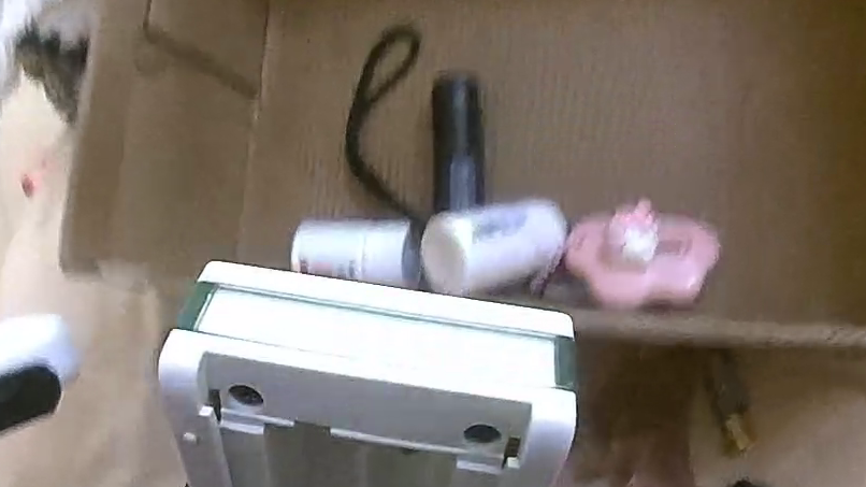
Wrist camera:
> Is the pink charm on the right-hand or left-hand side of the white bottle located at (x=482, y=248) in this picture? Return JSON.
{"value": "right"}
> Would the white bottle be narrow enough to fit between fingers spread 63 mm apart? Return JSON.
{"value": true}
